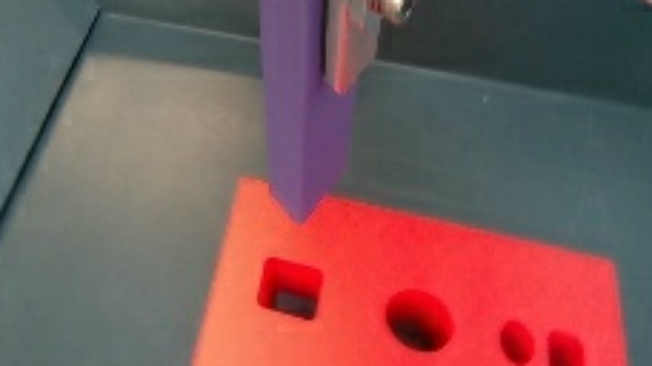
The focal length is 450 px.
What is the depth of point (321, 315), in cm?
25.6
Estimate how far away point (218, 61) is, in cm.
40.5
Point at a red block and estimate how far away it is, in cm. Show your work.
Pixel: (336, 344)
Edges: (201, 335), (621, 335)
Span in the image = 621 − 201 = 420 px
Physical span ≈ 23.1 cm
Distance = focal length × physical span / span in the image = 450 × 23.1 / 420 = 24.8 cm
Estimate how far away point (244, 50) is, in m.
0.409
